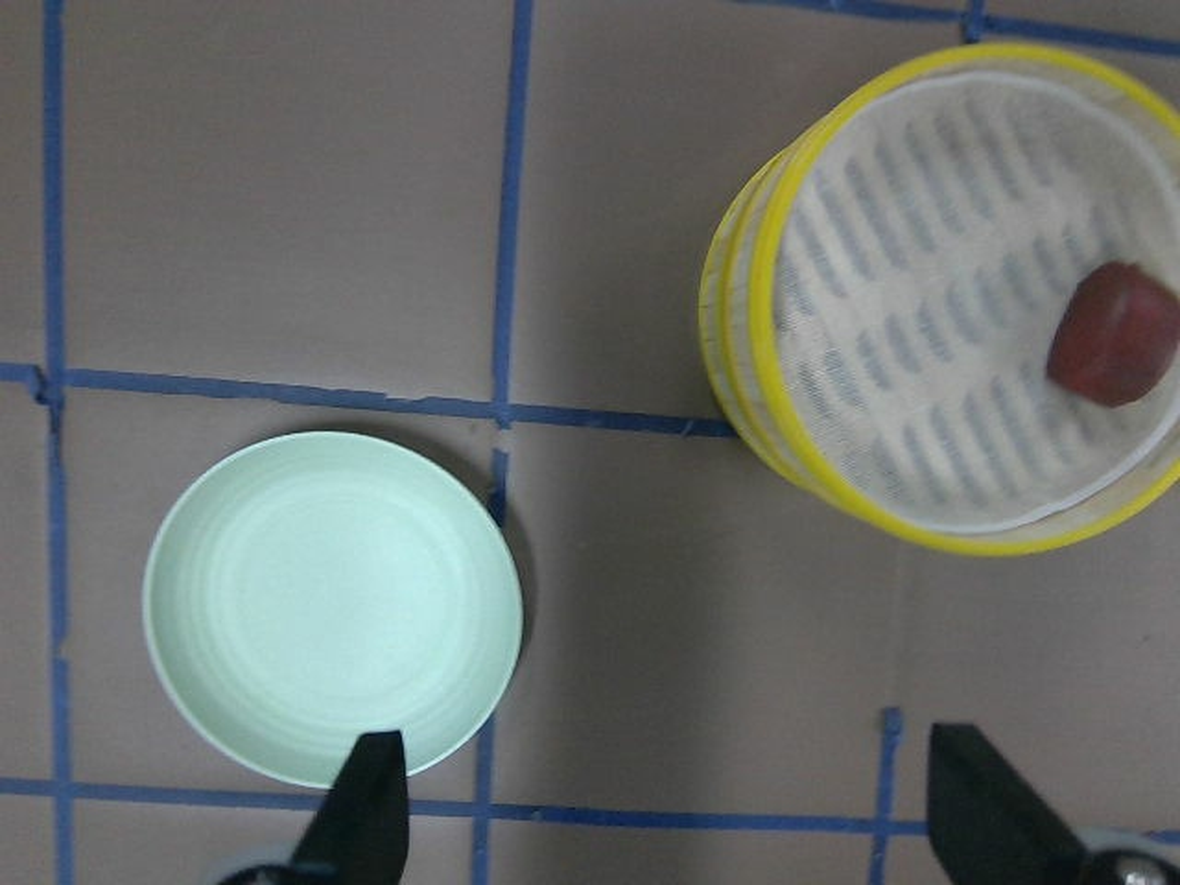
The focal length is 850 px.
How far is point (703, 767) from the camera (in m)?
0.514
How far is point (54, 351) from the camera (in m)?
0.465
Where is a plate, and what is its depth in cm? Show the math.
Pixel: (334, 589)
Opposite edges: (145, 634), (517, 579)
Size in pixels = sqrt((517 - 145)**2 + (634 - 579)**2) = 376 px
Real size ~ 20.1 cm
Depth = focal length * real size / size in pixels = 850 * 20.1 / 376 = 45.4 cm
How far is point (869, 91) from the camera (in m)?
0.363
